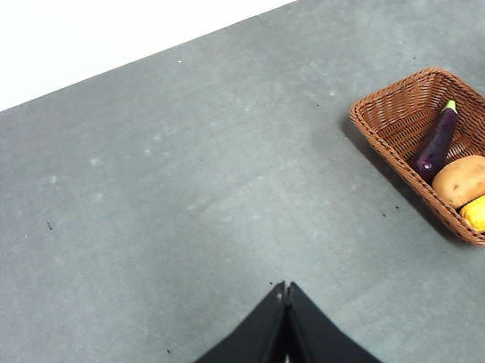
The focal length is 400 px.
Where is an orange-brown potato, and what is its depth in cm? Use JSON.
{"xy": [464, 181], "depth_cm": 54.5}
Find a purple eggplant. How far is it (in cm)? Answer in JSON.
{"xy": [435, 143], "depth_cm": 59.9}
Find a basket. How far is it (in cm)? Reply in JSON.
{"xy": [391, 110], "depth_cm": 66.0}
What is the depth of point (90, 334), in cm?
49.5
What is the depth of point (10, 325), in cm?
50.2
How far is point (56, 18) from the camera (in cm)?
64.8
